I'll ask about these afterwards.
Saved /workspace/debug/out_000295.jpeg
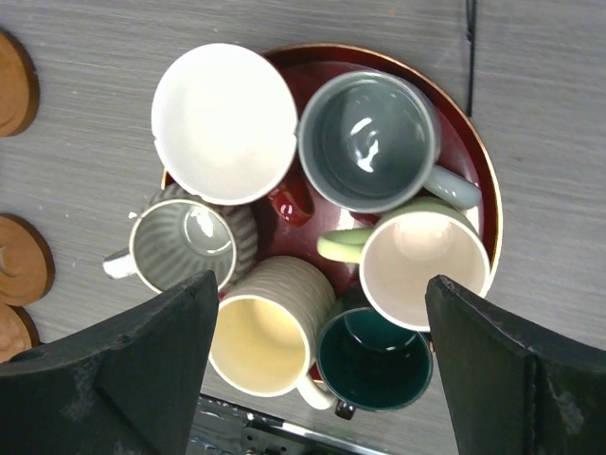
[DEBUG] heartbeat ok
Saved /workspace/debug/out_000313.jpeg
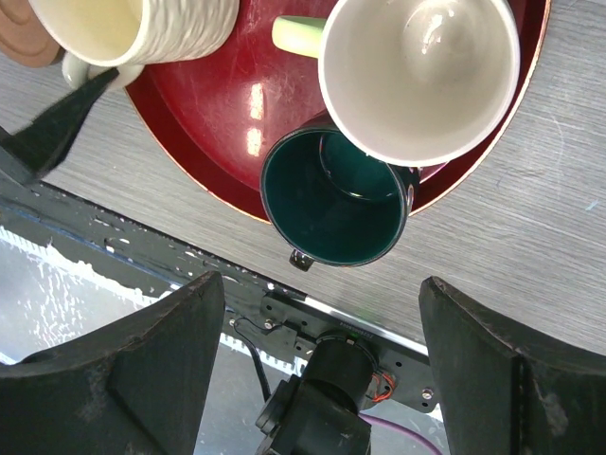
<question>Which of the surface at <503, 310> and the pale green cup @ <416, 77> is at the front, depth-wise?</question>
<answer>pale green cup @ <416, 77></answer>
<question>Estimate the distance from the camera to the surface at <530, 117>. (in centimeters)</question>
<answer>24.7</answer>
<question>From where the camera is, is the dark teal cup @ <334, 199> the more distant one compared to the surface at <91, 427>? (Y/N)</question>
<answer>Y</answer>
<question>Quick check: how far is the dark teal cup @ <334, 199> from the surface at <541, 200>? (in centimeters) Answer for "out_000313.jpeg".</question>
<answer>14.4</answer>
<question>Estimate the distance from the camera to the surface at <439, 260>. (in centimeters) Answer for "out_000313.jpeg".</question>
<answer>32.5</answer>
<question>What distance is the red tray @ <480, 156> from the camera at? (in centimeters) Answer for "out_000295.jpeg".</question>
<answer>30.7</answer>
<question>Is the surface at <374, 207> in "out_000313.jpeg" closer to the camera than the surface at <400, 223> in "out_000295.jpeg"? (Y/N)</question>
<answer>N</answer>
